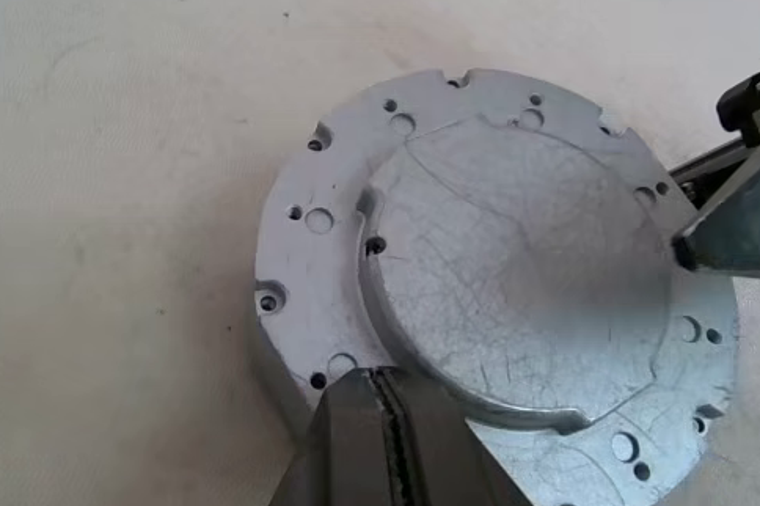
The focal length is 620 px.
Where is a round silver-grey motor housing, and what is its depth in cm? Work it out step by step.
Pixel: (465, 233)
Opposite edges: (269, 198), (734, 378)
Span in pixels = √((734 - 269)² + (378 - 198)²) = 499 px
Real span ≈ 9.7 cm
Depth = focal length · real span / span in pixels = 620 · 9.7 / 499 = 12.1 cm
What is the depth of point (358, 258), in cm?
11.4
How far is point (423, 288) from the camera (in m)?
0.11
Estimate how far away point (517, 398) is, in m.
0.10
